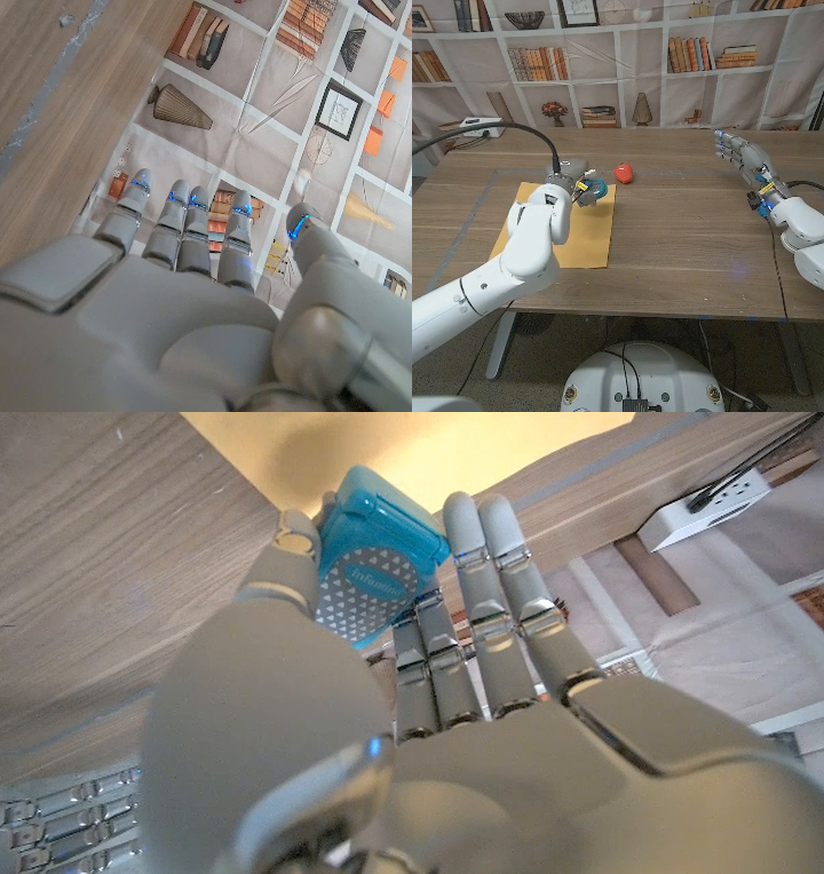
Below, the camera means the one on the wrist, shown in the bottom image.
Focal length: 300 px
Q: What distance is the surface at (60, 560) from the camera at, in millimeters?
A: I'd say 207 millimeters.
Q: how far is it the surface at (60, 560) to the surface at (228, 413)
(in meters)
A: My estimate is 0.163 meters.
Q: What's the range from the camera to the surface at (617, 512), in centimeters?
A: Approximately 47.7 centimeters.
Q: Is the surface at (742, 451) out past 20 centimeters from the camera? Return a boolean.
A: True
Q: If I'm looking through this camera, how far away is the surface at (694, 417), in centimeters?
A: About 33.0 centimeters from the camera.
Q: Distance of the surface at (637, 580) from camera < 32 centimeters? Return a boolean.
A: False
